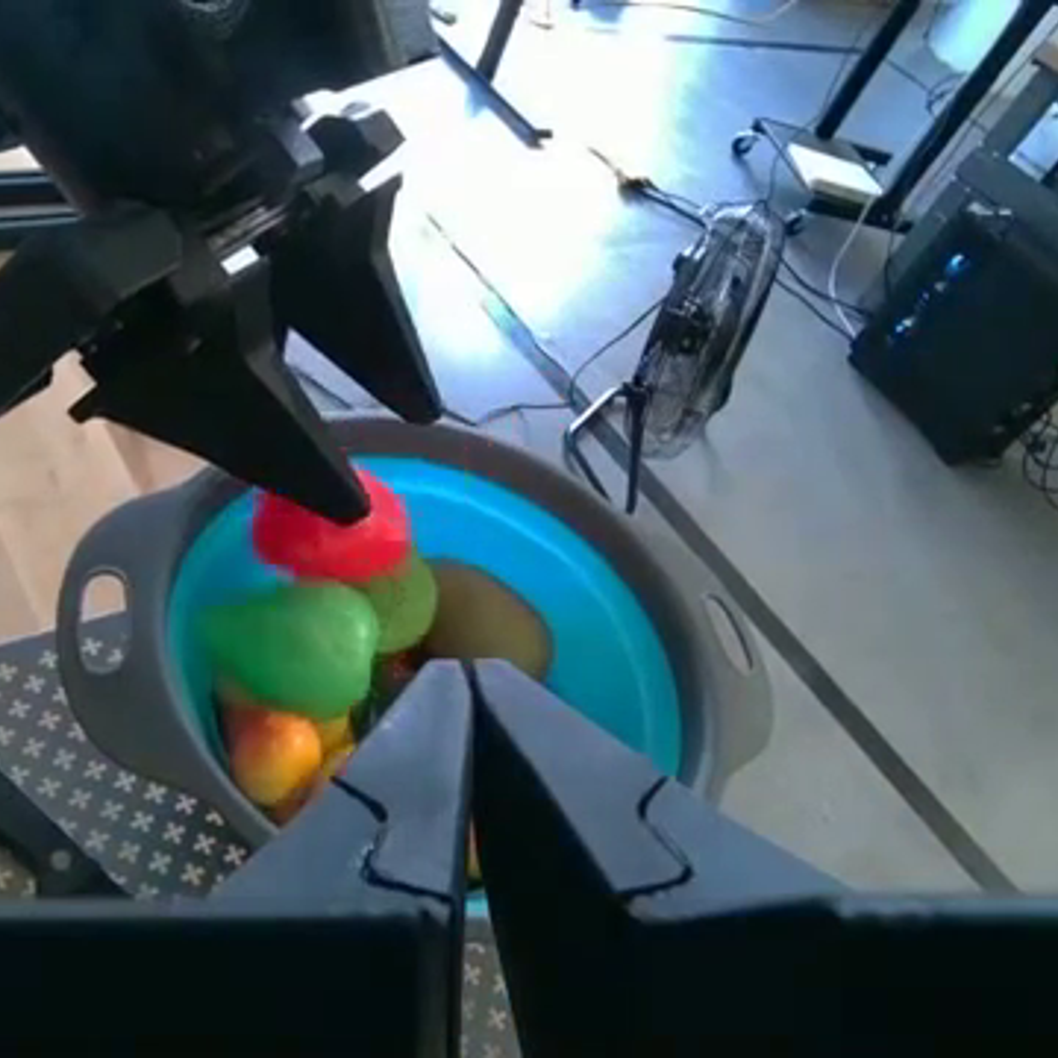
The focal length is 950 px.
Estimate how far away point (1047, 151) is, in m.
2.84
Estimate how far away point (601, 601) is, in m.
0.38
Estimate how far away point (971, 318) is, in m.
2.54
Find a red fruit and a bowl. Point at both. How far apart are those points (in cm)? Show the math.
Red fruit: at (321, 548), depth ≈ 32.4 cm
Bowl: at (659, 674), depth ≈ 35.0 cm
Offset across the image ≈ 13.1 cm
Depth offset = 35.0 − 32.4 = 2.6 cm
Total distance = √(offset across the image² + depth offset²) = √(13.1² + 2.6²) = 13.4 cm
